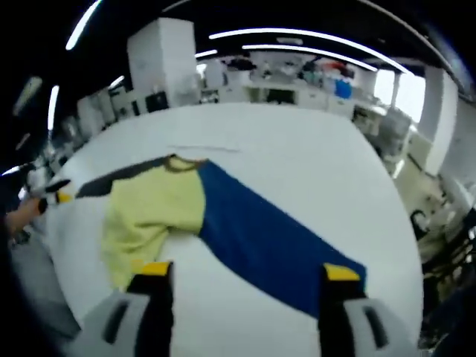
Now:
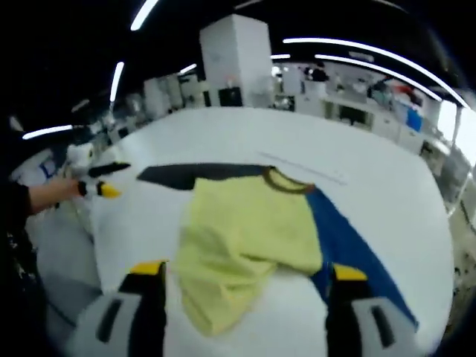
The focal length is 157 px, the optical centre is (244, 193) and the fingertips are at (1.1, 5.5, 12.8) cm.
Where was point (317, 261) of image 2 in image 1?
[199, 219]
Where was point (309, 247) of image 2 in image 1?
[195, 210]
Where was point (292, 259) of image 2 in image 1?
[178, 222]
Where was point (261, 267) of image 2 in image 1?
[151, 233]
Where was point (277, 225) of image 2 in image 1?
[170, 199]
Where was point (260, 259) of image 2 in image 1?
[152, 227]
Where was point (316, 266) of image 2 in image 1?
[198, 223]
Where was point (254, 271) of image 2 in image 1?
[145, 237]
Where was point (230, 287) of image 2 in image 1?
[127, 252]
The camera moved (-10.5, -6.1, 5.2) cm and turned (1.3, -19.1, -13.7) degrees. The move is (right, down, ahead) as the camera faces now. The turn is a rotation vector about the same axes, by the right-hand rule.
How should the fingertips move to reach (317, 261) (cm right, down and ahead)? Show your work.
Match in image 1: (199, 219)
Lens distortion: too large to triangulate
Estimated depth ~ 20.2 cm
Right of the camera ~ 11.2 cm
Down from the camera ~ 10.2 cm
From the fingertips = (right, down, depth) - fingertips = (11.2, 10.2, 20.2) - (1.1, 5.5, 12.8) = (10.1, 4.7, 7.4) cm
Would closing now pinch that exact spot? no
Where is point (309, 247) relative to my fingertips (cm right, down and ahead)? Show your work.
Match in image 1: (195, 210)
Lens distortion: too large to triangulate
Estimated depth ~ 22.6 cm
Right of the camera ~ 10.6 cm
Down from the camera ~ 8.6 cm
From the fingertips = (right, down, depth) - fingertips = (10.6, 8.6, 22.6) - (1.1, 5.5, 12.8) = (9.5, 3.1, 9.8) cm
Would closing now pinch that exact spot? no
